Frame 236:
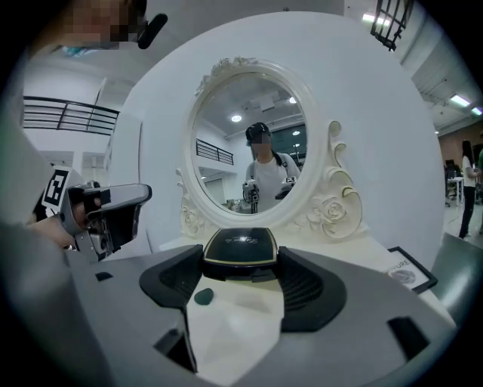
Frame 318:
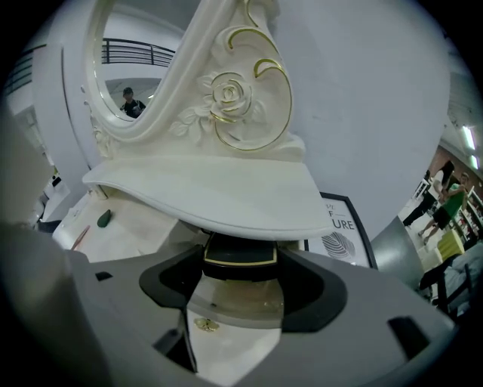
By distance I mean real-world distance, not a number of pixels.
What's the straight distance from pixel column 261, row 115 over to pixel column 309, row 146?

Roughly 12.3 centimeters

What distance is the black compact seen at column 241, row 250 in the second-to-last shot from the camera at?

Roughly 9.6 centimeters

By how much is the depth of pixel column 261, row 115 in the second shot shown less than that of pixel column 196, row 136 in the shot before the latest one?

34.7 centimeters

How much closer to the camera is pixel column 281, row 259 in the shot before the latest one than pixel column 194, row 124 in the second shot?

8.0 centimeters

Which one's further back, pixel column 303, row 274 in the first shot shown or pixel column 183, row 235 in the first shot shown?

Pixel column 183, row 235 in the first shot shown

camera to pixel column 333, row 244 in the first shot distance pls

Roughly 24.6 centimeters

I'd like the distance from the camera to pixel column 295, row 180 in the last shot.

Roughly 14.6 centimeters

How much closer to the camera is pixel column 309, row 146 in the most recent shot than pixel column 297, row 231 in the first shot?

9.1 centimeters

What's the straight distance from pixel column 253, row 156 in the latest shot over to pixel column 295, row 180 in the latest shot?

Roughly 8.0 centimeters

